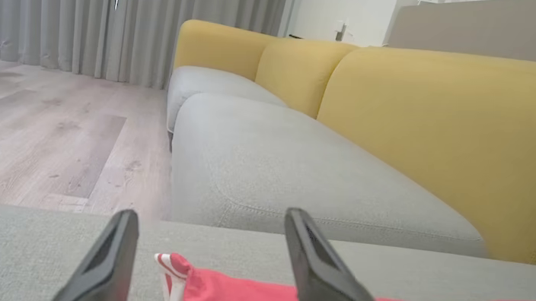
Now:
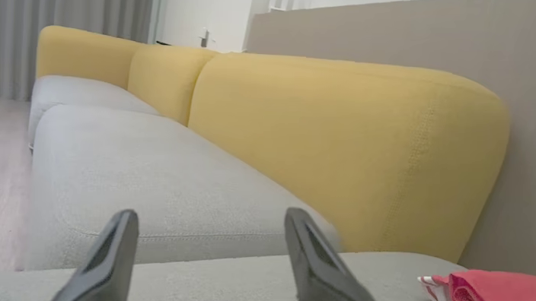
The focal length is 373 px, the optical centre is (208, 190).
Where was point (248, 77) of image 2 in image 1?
[391, 73]
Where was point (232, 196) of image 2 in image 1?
[372, 189]
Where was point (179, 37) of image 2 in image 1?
[312, 30]
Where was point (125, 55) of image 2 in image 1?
[256, 48]
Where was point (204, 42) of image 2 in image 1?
[339, 36]
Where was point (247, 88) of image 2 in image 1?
[388, 84]
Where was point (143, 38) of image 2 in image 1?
[274, 31]
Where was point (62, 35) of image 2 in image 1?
[200, 28]
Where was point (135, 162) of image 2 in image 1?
[277, 148]
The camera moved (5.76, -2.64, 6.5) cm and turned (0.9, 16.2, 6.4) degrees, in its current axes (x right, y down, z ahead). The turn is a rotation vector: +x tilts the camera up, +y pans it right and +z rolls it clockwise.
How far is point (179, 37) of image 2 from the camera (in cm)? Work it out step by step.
In image 1: (312, 30)
Lens distortion: small
Corrected for the turn = (312, 30) rotated by (-0.9, -16.2, -6.4) degrees = (187, 37)
Disparity in x = 187 − 179 = 8 px, too small to triangulate
Estimated depth ≈ 270.8 cm
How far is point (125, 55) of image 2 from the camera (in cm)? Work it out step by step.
In image 1: (256, 48)
Lens distortion: small
Corrected for the turn = (256, 48) rotated by (-0.9, -16.2, -6.4) degrees = (134, 55)
Disparity in x = 134 − 125 = 9 px, too small to triangulate
Estimated depth ≈ 258.7 cm
